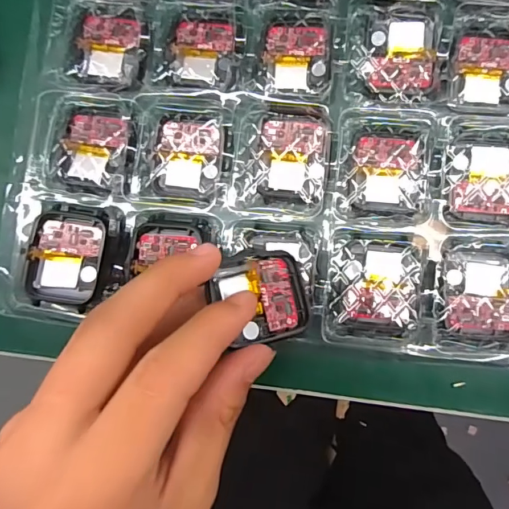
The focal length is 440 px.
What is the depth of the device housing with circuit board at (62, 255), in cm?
21.2
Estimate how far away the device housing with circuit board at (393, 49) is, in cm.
21.7
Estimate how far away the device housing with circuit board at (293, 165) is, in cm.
21.5
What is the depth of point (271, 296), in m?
0.18
